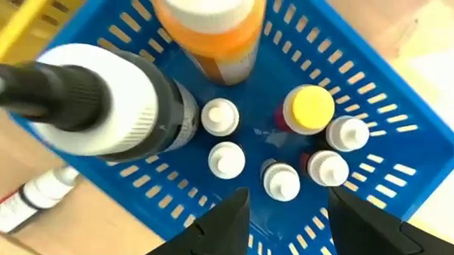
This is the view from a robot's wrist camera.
Which way would a fan aimed from the yellow cap seen at 313,104 at the small white-capped bottle seen at 227,156 push the air, right or left as seen by the camera?
A) left B) right
A) left
If objects in the photo were listed from top to bottom, which of the small white-capped bottle seen at 227,156 or the yellow cap seen at 313,104 would come later?
A) the small white-capped bottle B) the yellow cap
A) the small white-capped bottle
Would a person facing the camera see the small white-capped bottle seen at 227,156 to the right of the yellow cap seen at 313,104?
A) no B) yes
B) yes
